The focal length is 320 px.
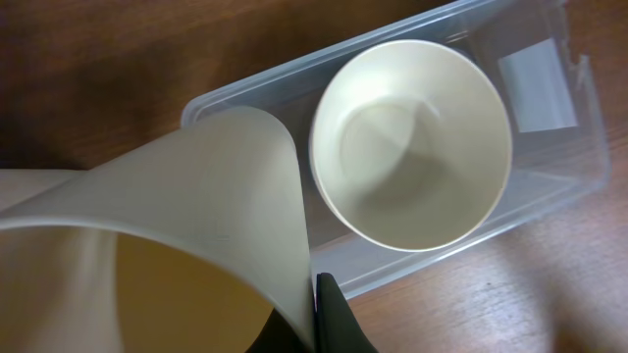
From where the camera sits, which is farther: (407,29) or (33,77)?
(33,77)

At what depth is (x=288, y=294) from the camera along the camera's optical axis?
2.72 inches

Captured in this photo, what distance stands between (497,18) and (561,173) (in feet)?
0.522

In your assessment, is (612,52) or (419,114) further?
(612,52)

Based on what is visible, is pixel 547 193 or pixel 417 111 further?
pixel 417 111

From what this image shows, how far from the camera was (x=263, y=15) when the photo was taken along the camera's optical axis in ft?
1.062

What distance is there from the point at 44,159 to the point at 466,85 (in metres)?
0.407

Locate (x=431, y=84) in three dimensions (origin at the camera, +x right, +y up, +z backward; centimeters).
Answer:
(10.9, 8.7, -29.8)

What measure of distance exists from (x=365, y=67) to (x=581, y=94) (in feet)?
0.592

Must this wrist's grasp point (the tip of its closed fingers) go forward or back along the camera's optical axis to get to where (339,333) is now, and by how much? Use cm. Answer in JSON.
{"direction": "back", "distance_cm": 3.5}

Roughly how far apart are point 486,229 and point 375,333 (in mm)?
183

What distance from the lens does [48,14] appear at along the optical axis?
0.305m

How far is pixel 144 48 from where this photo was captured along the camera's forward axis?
1.036ft

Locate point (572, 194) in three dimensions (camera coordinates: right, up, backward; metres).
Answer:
(0.218, -0.015, -0.267)

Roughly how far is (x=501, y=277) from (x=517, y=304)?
1.65 inches

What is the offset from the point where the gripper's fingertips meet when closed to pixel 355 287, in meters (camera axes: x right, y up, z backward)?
(0.034, -0.055, -0.161)

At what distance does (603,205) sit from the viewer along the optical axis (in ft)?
1.252

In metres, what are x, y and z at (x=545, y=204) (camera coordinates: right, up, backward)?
(0.195, -0.023, -0.268)

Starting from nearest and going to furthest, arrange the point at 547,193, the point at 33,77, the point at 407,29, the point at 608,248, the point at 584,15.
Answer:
the point at 407,29, the point at 547,193, the point at 33,77, the point at 584,15, the point at 608,248

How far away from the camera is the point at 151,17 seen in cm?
31.4

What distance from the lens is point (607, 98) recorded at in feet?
1.212

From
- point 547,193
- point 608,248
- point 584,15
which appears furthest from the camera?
point 608,248

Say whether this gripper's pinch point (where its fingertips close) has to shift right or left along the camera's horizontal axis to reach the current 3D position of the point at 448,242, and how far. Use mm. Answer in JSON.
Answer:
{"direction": "right", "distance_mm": 107}

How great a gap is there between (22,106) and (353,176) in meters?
0.332

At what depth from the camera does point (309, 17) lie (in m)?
0.328

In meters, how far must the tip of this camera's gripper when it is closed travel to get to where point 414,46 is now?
0.229

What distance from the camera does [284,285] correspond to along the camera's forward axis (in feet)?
0.230
